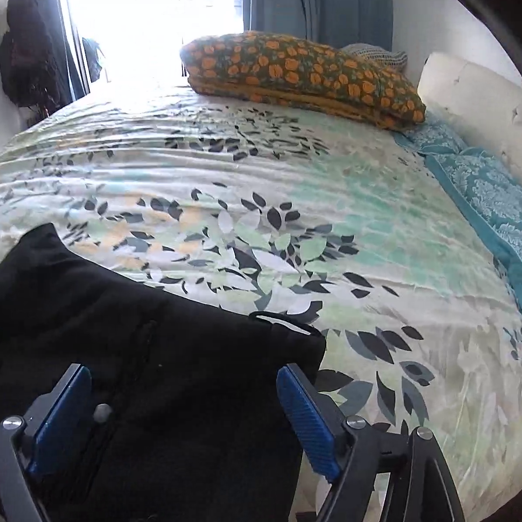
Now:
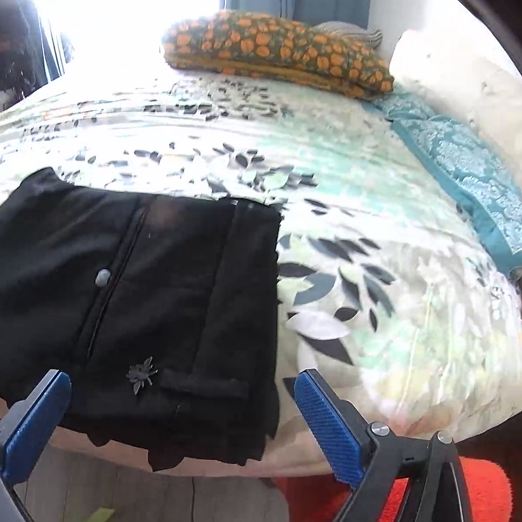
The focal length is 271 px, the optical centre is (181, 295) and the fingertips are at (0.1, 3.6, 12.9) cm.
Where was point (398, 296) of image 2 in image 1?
[433, 399]
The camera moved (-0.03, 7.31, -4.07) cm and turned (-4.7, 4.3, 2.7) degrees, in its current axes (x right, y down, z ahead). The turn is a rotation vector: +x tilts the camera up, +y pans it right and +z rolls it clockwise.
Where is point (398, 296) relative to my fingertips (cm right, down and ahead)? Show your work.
Match in image 1: (433, 399)
Lens distortion: too large to triangulate
Depth ≈ 22.4 cm
Right of the camera ≈ 23.5 cm
Down from the camera ≈ 0.2 cm
From the fingertips = (right, down, depth) − fingertips = (23.5, 0.2, 22.4) − (0.1, 3.6, 12.9) = (23.4, -3.4, 9.5) cm
Would closing now pinch that exact spot? no
